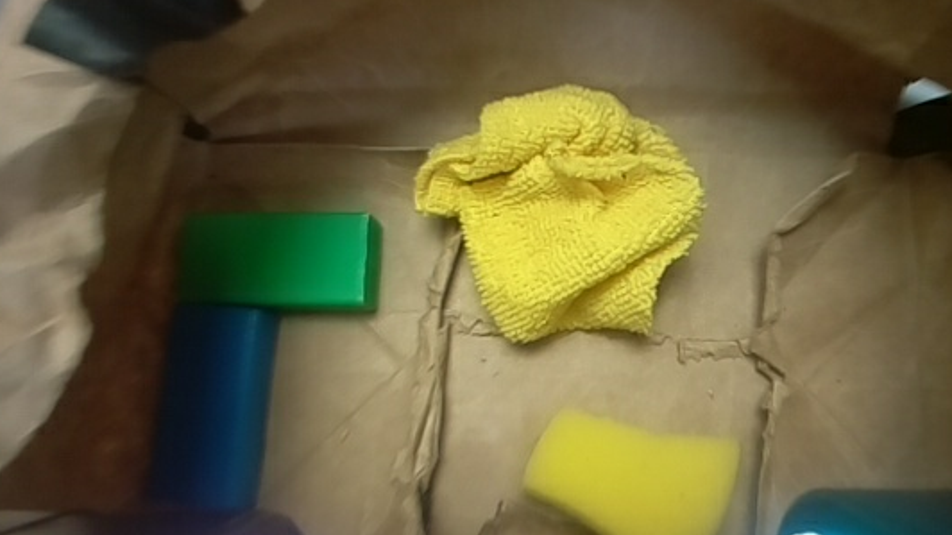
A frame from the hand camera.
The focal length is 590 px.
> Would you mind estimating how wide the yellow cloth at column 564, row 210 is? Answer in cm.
roughly 7.0 cm
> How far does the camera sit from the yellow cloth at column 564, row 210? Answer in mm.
roughly 164 mm
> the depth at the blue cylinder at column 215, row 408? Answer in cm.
roughly 17.8 cm
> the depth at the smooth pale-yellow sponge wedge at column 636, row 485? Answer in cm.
roughly 15.9 cm
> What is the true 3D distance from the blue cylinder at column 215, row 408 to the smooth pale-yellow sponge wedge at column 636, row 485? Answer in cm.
roughly 12.7 cm
